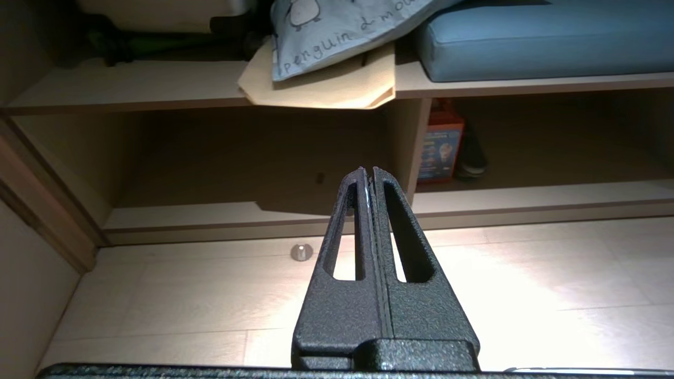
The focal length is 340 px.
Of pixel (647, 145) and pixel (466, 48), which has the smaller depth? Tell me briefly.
Should be pixel (466, 48).
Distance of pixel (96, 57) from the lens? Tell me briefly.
77.4 centimetres, roughly.
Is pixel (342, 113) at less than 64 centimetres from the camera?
no
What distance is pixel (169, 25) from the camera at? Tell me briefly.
68.7 centimetres, roughly.
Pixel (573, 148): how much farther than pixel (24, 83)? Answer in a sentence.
I'd say 38.1 centimetres.
